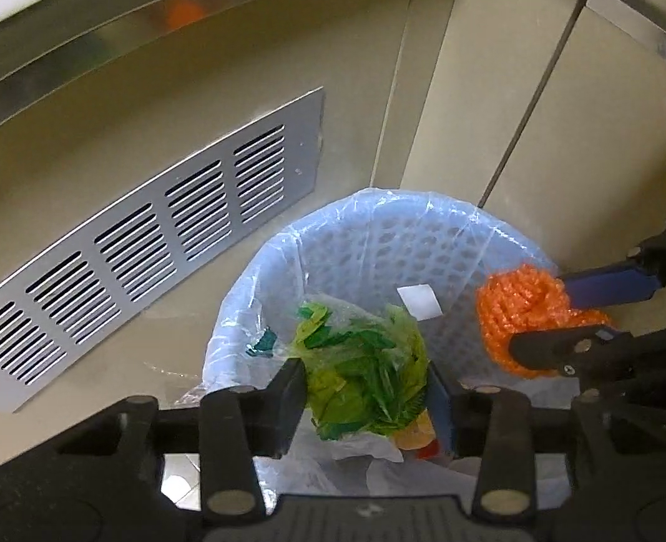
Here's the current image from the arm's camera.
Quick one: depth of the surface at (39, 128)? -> About 124 millimeters
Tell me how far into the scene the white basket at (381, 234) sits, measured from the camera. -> About 330 millimeters
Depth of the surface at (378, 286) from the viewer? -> About 375 millimeters
